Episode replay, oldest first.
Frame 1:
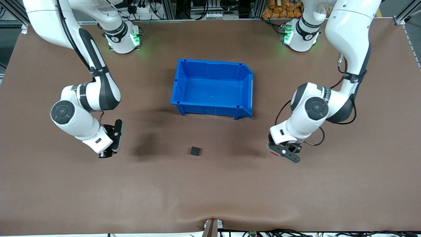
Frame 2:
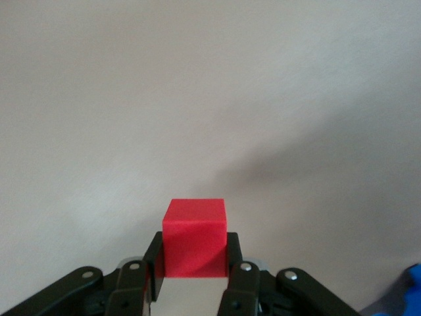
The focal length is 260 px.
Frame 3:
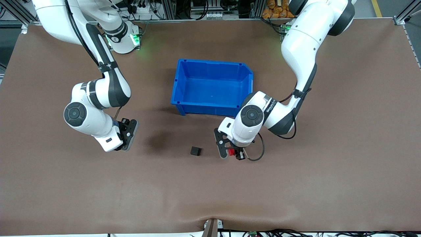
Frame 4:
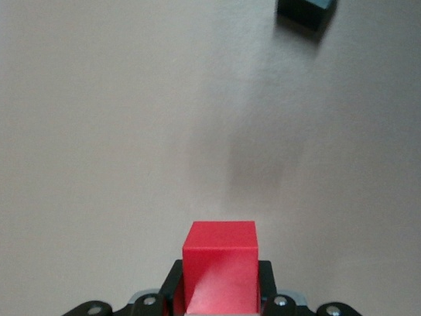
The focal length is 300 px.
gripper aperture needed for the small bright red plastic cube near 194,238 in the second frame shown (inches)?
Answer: 1.4
